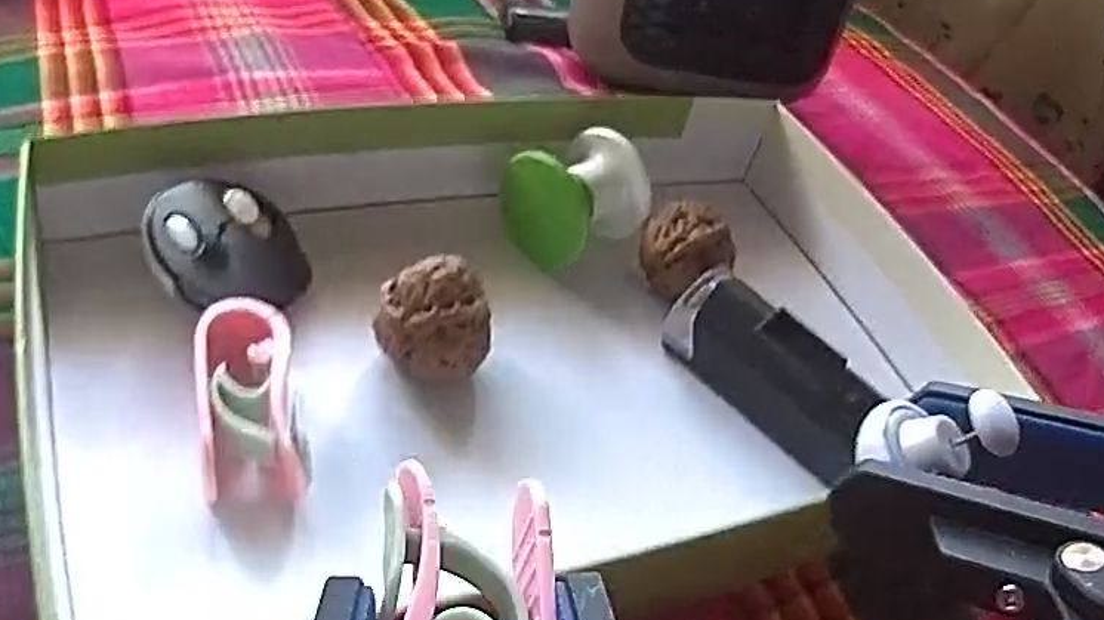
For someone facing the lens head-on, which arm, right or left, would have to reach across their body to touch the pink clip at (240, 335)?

left

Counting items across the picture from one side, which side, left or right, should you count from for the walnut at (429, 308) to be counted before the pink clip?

right

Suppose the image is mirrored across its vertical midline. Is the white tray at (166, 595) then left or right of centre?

right

